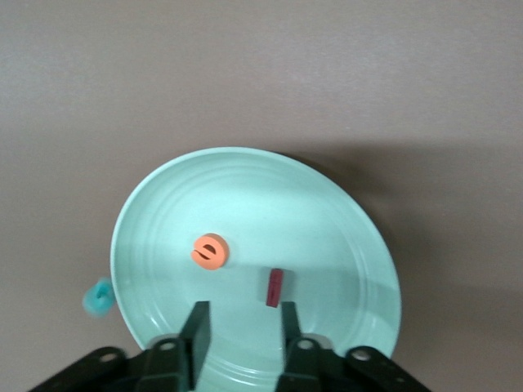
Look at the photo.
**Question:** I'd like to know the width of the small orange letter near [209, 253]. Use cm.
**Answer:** roughly 2.5 cm

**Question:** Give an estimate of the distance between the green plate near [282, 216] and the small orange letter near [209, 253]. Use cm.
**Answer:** roughly 5.8 cm

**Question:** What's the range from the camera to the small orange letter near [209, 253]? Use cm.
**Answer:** roughly 22.1 cm

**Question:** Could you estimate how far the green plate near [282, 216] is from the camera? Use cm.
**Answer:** roughly 20.6 cm

